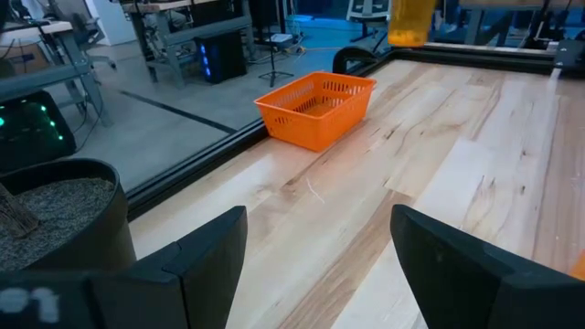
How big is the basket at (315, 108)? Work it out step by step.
Real size ≈ 16.5 cm
Edge pixels: (268, 134), (373, 84)
Apparent size = sqrt((373 - 268)^2 + (134 - 84)^2) = 116 px
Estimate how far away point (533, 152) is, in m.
0.35
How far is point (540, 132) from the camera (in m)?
0.39
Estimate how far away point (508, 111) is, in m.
0.44
